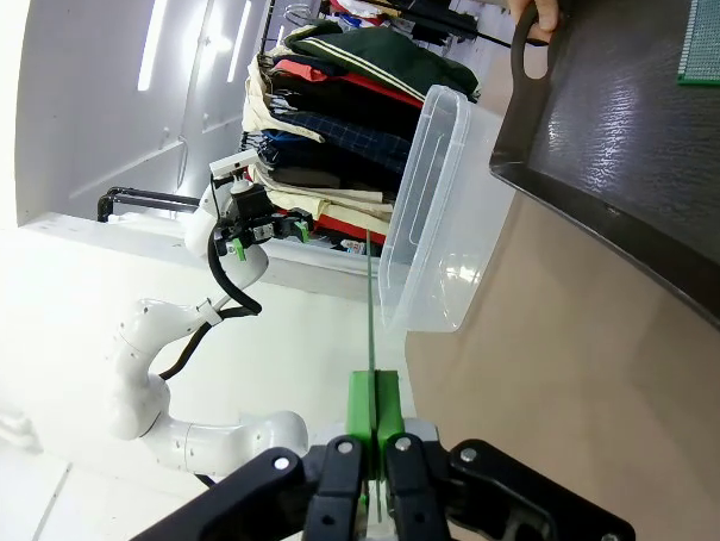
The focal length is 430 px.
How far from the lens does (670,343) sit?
0.219 metres

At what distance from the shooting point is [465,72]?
154.8 centimetres

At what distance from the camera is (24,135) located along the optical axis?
1537 mm

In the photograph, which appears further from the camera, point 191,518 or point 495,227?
point 495,227

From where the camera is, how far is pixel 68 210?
7.042 feet

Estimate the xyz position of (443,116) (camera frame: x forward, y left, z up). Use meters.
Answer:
(0.556, -0.114, 0.212)

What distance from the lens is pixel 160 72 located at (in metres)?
2.928

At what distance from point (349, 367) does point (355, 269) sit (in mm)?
483

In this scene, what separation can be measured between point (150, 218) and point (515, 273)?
2103mm

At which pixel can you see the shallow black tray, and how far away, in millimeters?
(630,124), 256 millimeters

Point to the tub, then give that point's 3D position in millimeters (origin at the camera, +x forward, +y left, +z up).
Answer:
(444, 219), at (476, -95, 57)

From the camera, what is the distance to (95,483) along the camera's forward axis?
96.07 inches

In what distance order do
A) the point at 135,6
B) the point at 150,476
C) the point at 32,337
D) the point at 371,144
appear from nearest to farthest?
the point at 371,144 < the point at 32,337 < the point at 135,6 < the point at 150,476

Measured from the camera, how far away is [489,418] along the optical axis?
1.447ft

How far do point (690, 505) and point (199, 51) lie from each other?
4.449 meters

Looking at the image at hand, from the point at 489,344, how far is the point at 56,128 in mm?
2369

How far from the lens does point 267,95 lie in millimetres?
1610

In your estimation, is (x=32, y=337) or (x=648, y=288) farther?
(x=32, y=337)

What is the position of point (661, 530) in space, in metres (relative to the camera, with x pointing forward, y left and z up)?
(0.174, -0.179, -0.155)
